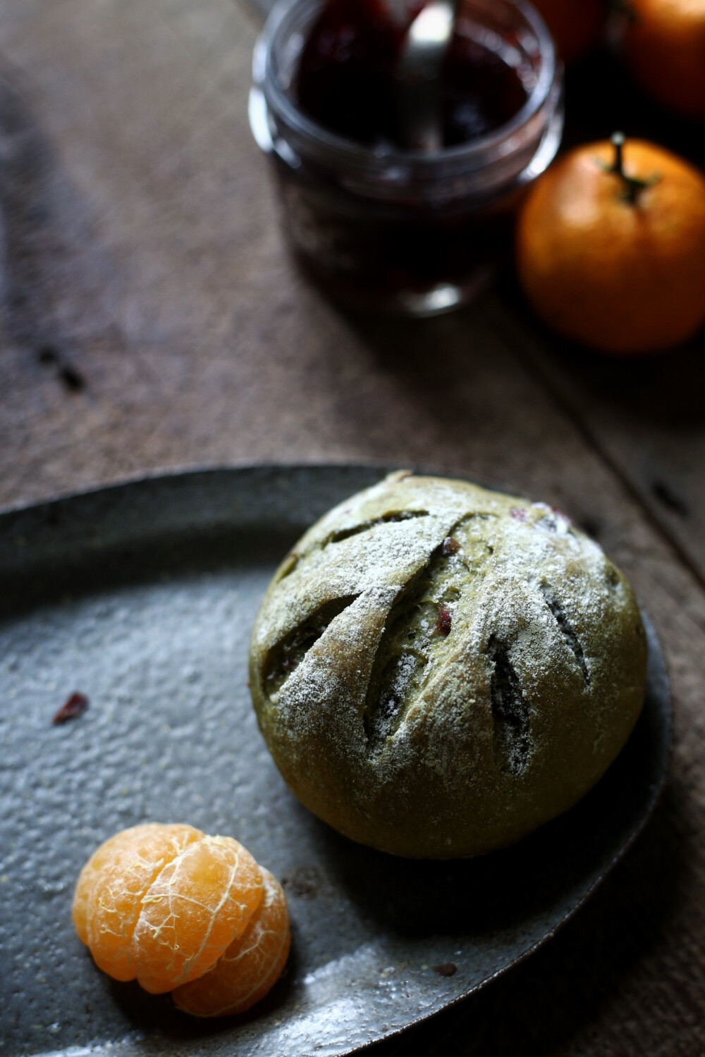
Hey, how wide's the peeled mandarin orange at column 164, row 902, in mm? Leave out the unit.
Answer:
42
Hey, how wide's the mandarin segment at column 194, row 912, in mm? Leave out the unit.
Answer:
21
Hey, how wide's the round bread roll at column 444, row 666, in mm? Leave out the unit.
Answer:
90
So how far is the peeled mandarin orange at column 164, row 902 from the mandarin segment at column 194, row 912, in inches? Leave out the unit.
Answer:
0.3
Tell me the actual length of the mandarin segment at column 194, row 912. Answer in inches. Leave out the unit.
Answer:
1.5
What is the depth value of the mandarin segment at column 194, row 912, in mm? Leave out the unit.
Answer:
308
